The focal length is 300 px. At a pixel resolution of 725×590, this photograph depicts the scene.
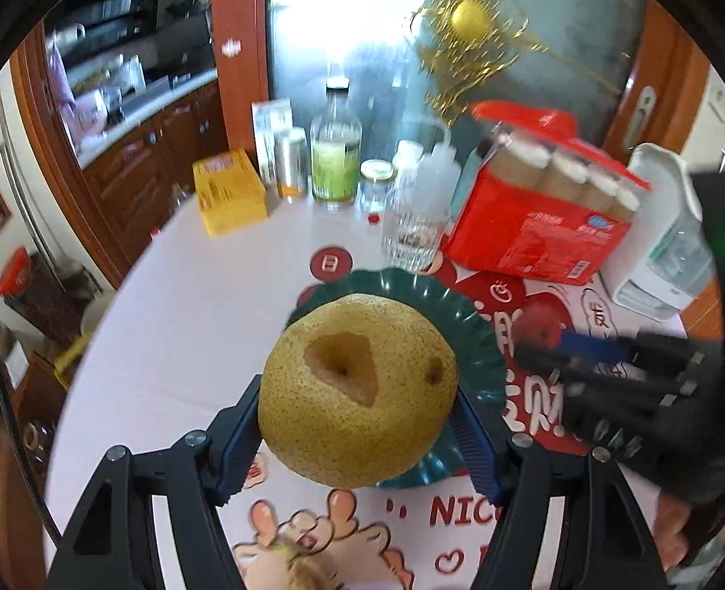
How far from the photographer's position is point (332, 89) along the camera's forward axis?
319 mm

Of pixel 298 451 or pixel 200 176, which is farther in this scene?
pixel 200 176

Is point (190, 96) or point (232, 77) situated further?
point (190, 96)

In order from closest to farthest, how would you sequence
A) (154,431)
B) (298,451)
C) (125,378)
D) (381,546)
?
(298,451) → (381,546) → (154,431) → (125,378)

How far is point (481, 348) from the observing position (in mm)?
312

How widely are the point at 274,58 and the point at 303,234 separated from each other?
31.8cm

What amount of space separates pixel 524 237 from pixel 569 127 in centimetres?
16.1

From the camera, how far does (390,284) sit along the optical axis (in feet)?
1.14

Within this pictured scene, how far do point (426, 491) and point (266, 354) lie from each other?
0.22m

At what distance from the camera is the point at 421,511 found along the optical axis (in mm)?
221

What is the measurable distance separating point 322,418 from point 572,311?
461 millimetres

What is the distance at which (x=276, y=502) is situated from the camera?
215 mm

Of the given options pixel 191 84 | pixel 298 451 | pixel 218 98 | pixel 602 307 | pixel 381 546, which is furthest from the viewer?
pixel 218 98

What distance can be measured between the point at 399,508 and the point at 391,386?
0.22 metres

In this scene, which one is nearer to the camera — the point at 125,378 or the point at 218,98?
the point at 125,378

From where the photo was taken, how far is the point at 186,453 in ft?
0.20

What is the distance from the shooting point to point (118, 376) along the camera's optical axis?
260 millimetres

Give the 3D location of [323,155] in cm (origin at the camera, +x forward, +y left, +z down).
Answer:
(38.0, 5.3, -19.5)

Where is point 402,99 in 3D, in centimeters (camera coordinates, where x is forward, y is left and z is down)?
(40.3, -6.6, -31.8)

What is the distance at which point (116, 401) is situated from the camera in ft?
0.79

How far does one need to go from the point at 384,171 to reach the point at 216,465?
1.437 feet

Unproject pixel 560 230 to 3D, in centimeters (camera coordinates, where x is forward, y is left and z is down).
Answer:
(31.5, -25.8, -8.6)

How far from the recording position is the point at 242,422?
8.0 cm
